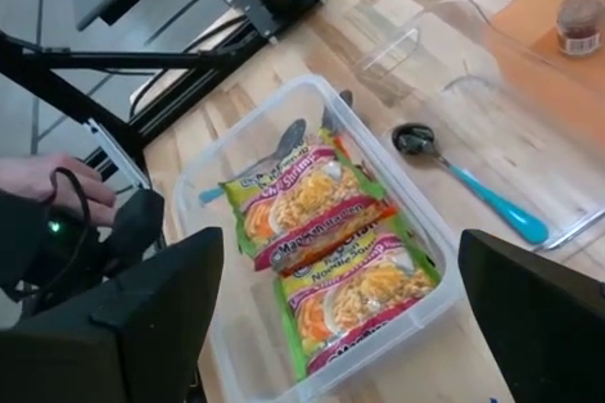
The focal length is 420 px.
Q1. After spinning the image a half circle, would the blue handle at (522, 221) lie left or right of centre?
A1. Left.

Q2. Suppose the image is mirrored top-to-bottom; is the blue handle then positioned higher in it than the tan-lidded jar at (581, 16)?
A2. Yes.

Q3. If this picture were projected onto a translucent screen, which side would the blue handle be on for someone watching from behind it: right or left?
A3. Left.

